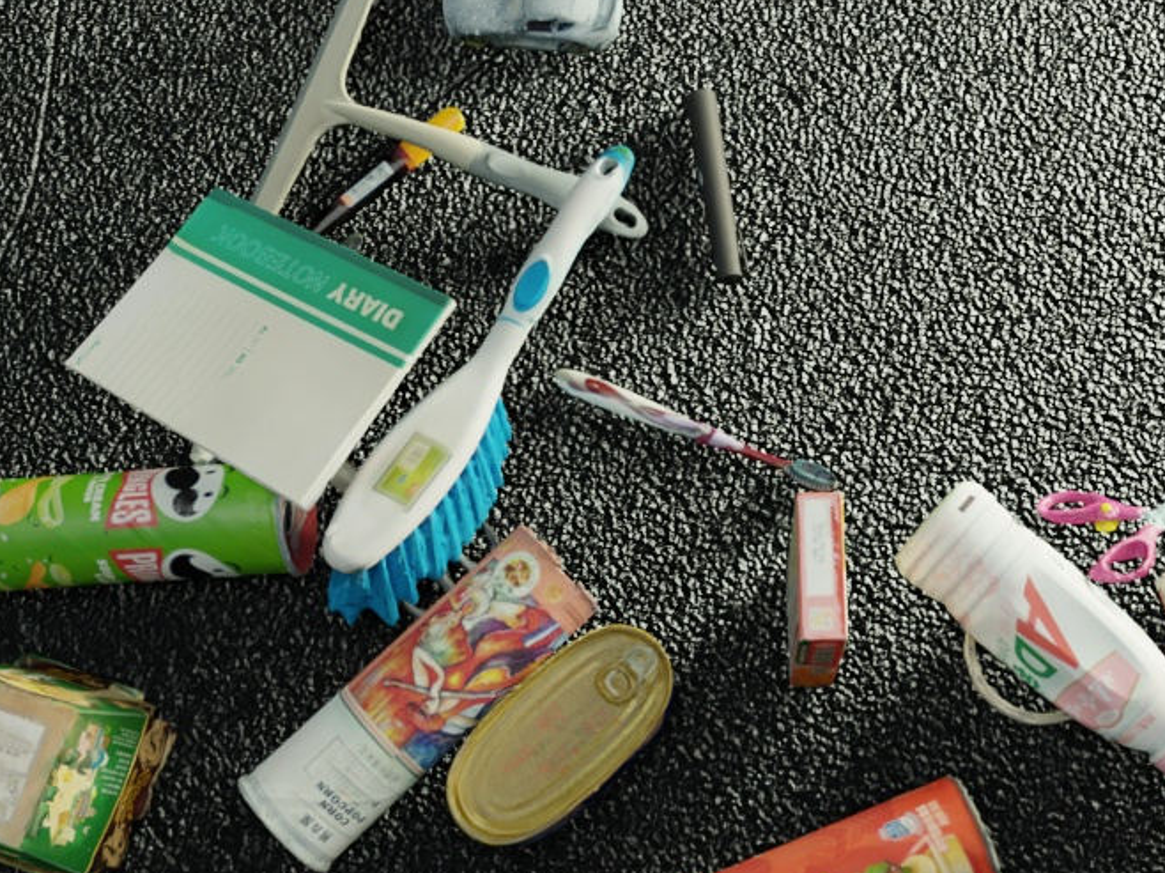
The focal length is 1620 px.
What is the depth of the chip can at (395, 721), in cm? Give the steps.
Edge pixels: (273, 834), (561, 569)
Actual size across the line of sight ~ 22.4 cm
Size in the image = sqrt((561 - 273)**2 + (834 - 569)**2) = 391 px
Distance = focal length * actual size / size in the image = 1620 * 22.4 / 391 = 92.8 cm
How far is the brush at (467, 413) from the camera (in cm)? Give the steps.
Edge pixels: (635, 159), (331, 567)
Actual size across the line of sight ~ 30.2 cm
Size in the image = sqrt((635 - 331)**2 + (567 - 159)**2) = 509 px
Distance = focal length * actual size / size in the image = 1620 * 30.2 / 509 = 96.1 cm
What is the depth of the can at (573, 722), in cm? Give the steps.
Edge pixels: (457, 826), (659, 641)
Actual size across the line of sight ~ 15.6 cm
Size in the image = sqrt((659 - 457)**2 + (826 - 641)**2) = 274 px
Distance = focal length * actual size / size in the image = 1620 * 15.6 / 274 = 92.2 cm
